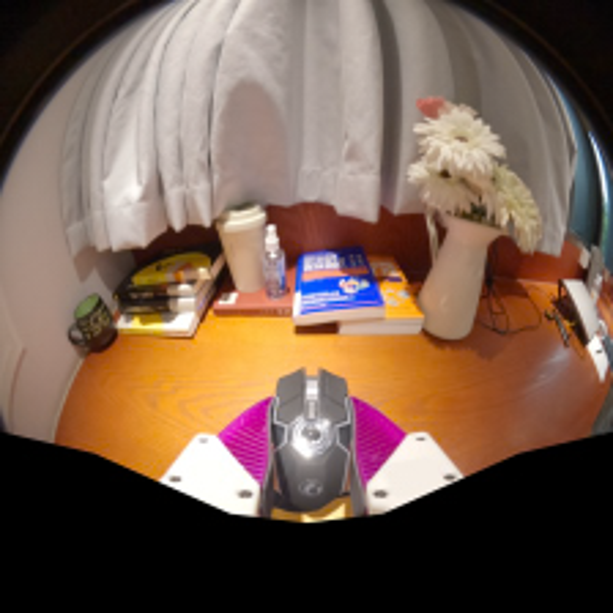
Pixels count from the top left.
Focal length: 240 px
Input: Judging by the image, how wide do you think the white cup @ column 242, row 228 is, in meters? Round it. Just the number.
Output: 0.07
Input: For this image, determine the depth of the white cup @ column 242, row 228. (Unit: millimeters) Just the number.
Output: 371
